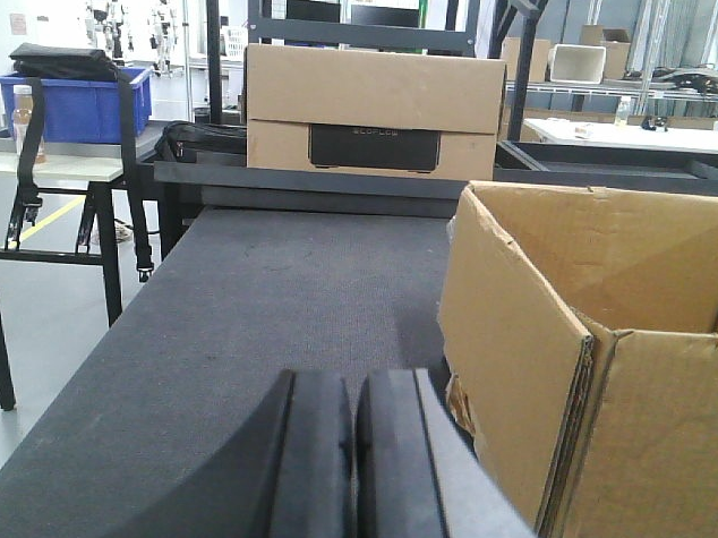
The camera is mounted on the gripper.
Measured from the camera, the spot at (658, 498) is 12.9 inches away.
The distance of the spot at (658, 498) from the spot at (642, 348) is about 3.9 inches.
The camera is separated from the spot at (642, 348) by 11.4 inches.
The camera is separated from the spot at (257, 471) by 2.9 inches.
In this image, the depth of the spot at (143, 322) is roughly 26.3 inches.
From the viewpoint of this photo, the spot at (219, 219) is 40.4 inches away.
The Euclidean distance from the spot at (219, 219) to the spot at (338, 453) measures 38.9 inches.
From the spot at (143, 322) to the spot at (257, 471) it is 25.4 inches.
